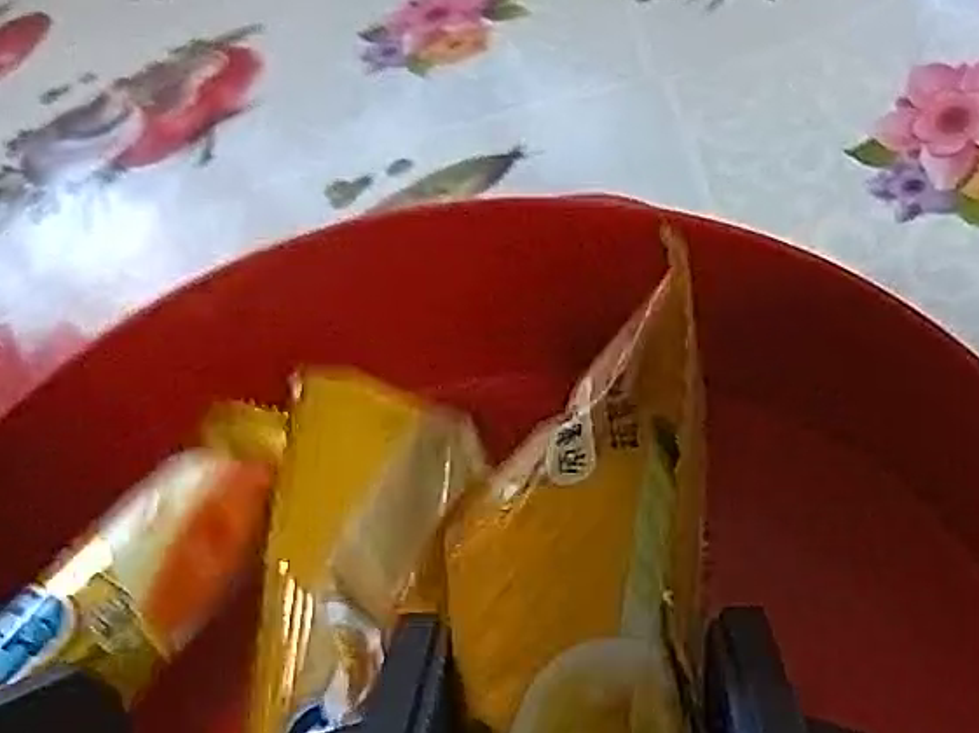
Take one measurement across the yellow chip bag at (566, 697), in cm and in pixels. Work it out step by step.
Actual size ~ 2.2 cm
Edges: (467, 704), (695, 690)
Size in pixels = sqrt((695 - 467)**2 + (704 - 690)**2) = 228 px
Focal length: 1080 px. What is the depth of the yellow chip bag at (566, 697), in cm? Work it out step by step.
Depth = focal length * actual size / size in pixels = 1080 * 2.2 / 228 = 10.4 cm
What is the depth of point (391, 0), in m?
0.323
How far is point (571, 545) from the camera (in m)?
0.103
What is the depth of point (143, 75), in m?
0.337
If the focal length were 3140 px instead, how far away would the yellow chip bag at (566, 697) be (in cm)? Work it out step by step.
Depth = focal length * actual size / size in pixels = 3140 * 2.2 / 228 = 30.3 cm
